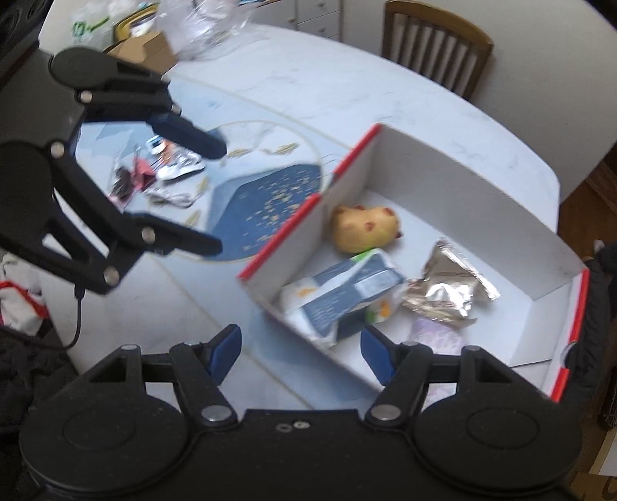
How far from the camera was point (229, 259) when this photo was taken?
32.4 cm

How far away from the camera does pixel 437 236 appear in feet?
1.059

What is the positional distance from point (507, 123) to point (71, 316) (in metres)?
1.454

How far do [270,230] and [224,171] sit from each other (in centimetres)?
12.1

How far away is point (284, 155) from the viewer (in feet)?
1.246

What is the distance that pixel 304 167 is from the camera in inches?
14.55

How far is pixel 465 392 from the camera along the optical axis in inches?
2.40

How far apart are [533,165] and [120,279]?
590 millimetres

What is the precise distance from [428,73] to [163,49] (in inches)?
40.38

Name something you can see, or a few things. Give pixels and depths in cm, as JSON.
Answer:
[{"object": "blue-grey pouch", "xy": [343, 296], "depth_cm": 23.4}, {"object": "yellow spotted toy", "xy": [364, 229], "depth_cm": 27.2}, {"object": "purple-print packet", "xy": [435, 335], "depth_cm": 24.2}, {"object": "wooden chair", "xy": [435, 42], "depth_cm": 79.1}, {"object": "red-and-white cardboard box", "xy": [462, 169], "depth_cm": 23.5}, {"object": "blue patterned mat", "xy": [269, 200], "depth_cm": 35.1}]

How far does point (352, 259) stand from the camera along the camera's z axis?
28.9 cm

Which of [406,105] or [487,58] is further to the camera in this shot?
[487,58]

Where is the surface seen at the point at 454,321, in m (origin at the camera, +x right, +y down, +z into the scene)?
(0.141, 0.050, 0.247)

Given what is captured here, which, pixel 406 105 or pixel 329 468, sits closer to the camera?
pixel 329 468

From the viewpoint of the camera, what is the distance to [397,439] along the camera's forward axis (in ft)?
0.160

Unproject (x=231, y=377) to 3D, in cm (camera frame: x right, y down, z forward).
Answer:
(-7.8, 11.1, 27.5)

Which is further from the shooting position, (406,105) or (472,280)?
(406,105)

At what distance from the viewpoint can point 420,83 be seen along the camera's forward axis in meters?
0.450
